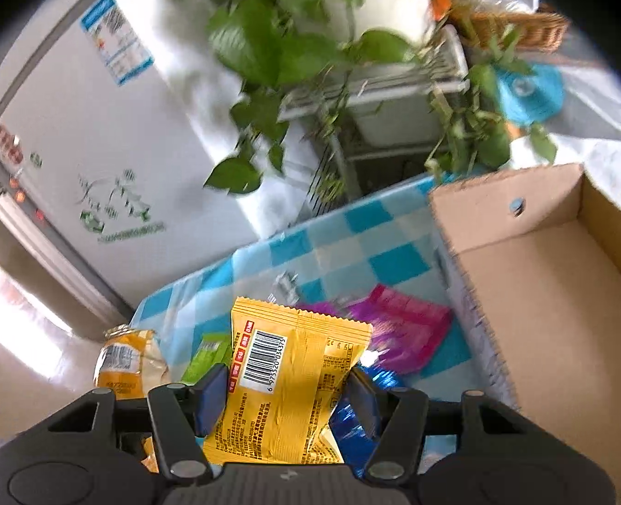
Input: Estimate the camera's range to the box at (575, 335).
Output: I'd estimate 217 mm.
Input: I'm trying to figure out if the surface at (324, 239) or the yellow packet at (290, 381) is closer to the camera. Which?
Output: Pretty sure it's the yellow packet at (290, 381).
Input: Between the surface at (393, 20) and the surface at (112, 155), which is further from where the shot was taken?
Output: The surface at (112, 155) is more distant.
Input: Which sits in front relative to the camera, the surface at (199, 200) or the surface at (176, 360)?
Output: The surface at (176, 360) sits closer.
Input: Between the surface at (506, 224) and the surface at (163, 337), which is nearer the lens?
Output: The closer one is the surface at (506, 224).
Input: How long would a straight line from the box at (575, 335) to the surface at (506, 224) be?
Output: It comes to 129 mm.
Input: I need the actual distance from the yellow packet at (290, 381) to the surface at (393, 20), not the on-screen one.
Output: I'd say 362 mm.
